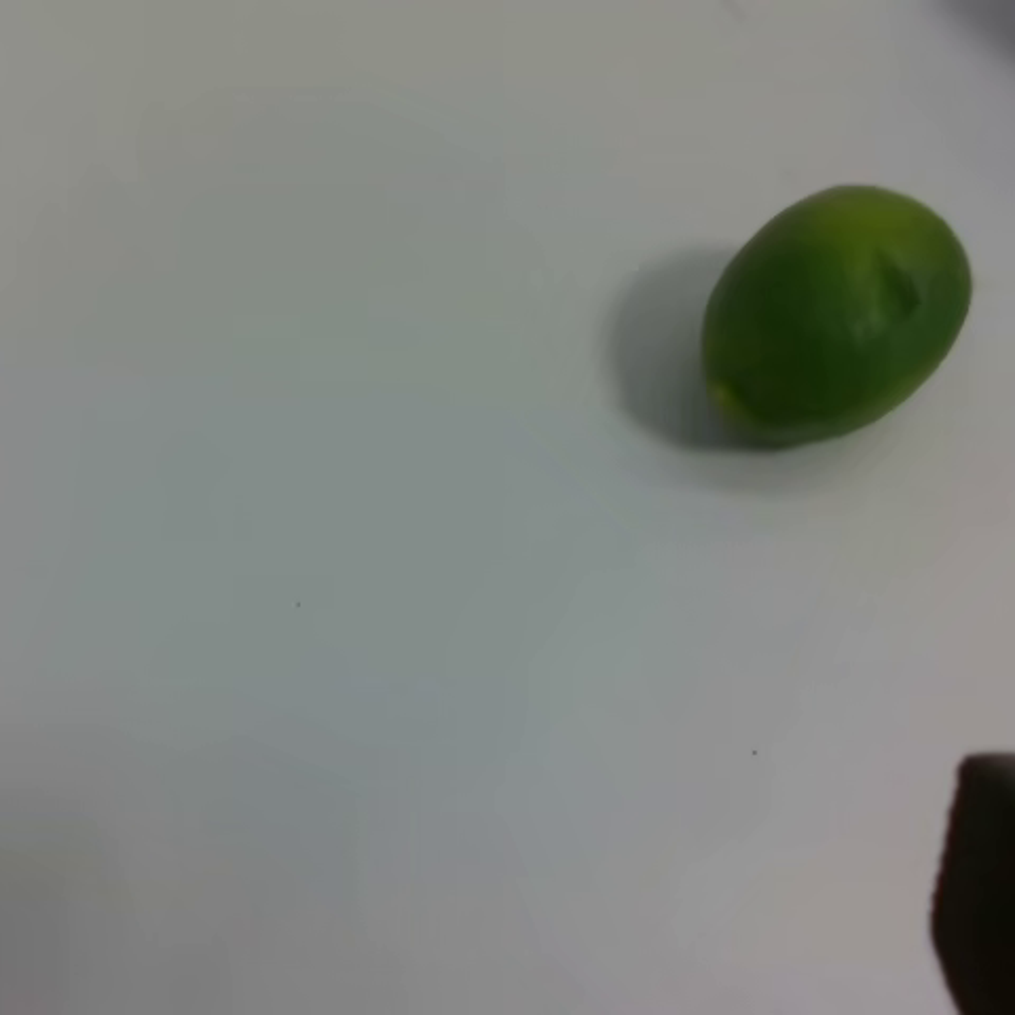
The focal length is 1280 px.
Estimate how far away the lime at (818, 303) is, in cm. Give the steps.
True span ≈ 6.4 cm
Edge pixels: (752, 237), (909, 394)
Apparent span = sqrt((909 - 752)^2 + (394 - 237)^2) = 222 px
Distance = focal length * true span / apparent span = 1280 * 6.4 / 222 = 36.9 cm
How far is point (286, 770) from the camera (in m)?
0.359
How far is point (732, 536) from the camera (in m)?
0.399
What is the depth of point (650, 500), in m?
0.405
